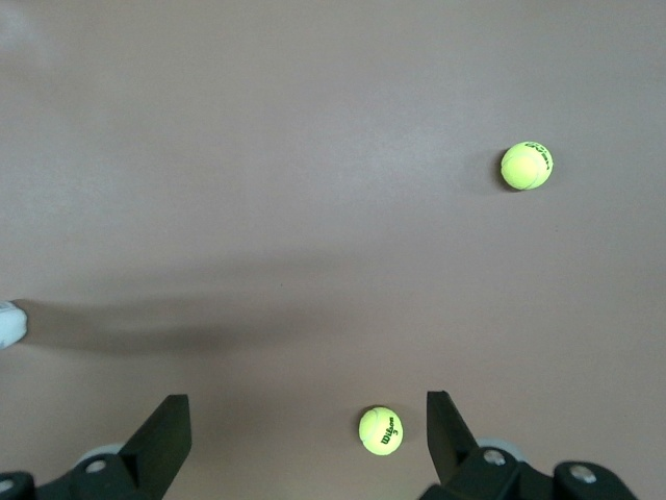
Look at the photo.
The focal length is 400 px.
The spot at pixel (547, 150) sits 59.6 cm from the camera.
The spot at pixel (604, 297) sits 62.2 cm from the camera.
The spot at pixel (317, 44) sits 58.7 cm from the camera.
The spot at pixel (46, 401) sits 66.8 cm from the camera.
The spot at pixel (36, 425) sits 67.4 cm from the camera.
The spot at pixel (223, 321) sits 64.3 cm from the camera.
